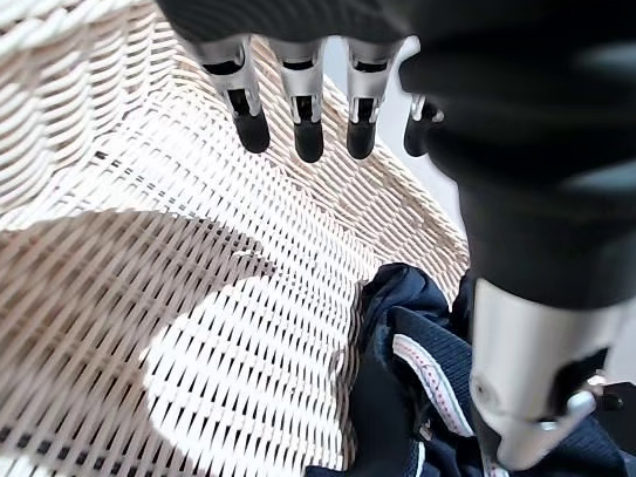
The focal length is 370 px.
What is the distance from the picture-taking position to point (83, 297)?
0.128 metres

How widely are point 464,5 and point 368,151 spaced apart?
0.386 feet

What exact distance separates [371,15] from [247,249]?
0.151 metres

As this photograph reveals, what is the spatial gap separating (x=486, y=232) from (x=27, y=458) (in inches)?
5.11

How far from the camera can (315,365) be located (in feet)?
0.647

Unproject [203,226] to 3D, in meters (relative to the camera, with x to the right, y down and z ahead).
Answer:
(-0.059, -0.006, 0.187)

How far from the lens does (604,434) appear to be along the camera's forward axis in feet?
0.536

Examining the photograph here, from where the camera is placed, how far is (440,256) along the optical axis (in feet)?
1.050

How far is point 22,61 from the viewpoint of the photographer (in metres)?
0.104

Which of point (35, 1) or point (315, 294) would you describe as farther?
point (315, 294)

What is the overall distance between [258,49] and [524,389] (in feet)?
0.732

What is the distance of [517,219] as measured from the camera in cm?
5.6

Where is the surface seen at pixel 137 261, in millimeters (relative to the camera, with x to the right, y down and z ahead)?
(-75, 10, 151)

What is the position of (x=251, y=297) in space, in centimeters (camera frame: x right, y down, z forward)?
(-3.5, 3.1, 18.8)

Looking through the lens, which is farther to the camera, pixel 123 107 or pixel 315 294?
pixel 315 294

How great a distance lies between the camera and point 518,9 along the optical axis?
45 millimetres

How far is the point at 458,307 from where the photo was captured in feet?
0.880

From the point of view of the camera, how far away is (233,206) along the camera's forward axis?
0.689 feet

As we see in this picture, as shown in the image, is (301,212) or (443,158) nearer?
(443,158)

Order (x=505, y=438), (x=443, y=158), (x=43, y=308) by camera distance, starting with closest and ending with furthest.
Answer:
1. (x=443, y=158)
2. (x=505, y=438)
3. (x=43, y=308)

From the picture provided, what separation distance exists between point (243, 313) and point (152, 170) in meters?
0.083

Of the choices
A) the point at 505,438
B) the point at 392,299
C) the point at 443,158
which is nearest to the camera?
the point at 443,158
